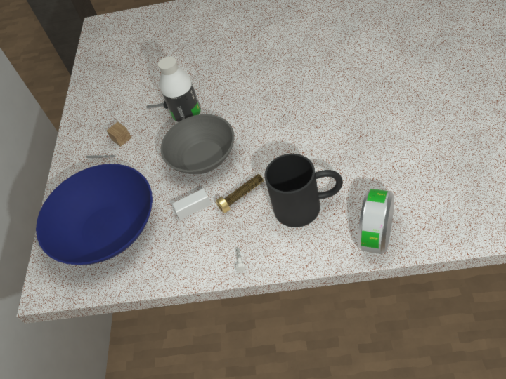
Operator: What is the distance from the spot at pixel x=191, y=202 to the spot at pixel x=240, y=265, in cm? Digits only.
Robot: 13.6
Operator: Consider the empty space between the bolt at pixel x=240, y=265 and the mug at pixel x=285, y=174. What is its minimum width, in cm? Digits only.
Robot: 7.3
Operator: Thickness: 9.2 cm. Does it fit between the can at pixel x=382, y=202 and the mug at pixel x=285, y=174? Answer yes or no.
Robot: No
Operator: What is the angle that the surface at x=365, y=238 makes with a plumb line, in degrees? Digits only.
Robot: 21
